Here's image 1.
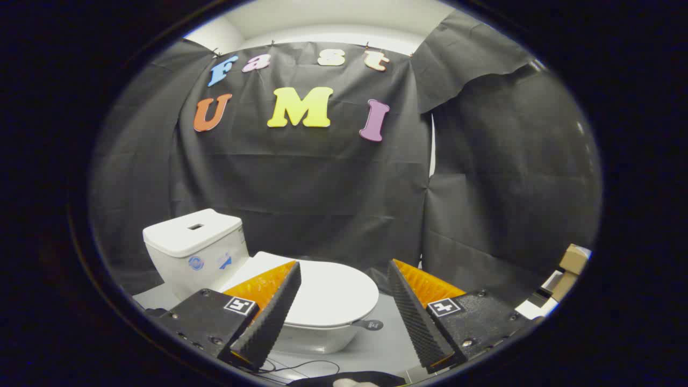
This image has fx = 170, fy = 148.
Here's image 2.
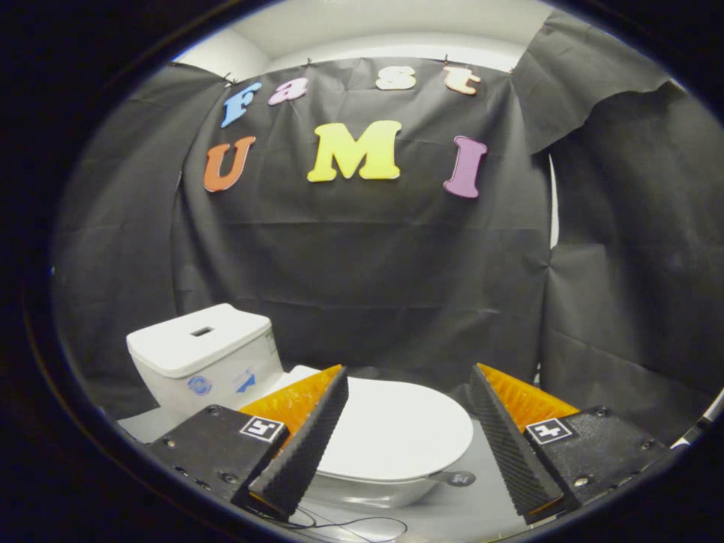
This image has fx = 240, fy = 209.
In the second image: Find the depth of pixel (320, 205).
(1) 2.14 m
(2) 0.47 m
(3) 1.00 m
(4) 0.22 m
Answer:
3
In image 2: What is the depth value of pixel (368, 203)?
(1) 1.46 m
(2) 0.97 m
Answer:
2
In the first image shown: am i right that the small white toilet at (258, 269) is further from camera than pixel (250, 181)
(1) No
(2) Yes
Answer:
1
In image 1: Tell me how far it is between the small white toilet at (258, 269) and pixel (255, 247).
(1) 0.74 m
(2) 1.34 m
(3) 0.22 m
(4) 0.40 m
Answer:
1
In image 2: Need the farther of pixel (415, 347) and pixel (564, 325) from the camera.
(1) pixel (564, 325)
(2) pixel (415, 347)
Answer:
2
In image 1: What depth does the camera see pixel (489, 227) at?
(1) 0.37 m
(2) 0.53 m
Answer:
2
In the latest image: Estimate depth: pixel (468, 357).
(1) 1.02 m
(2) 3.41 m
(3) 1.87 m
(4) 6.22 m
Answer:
1
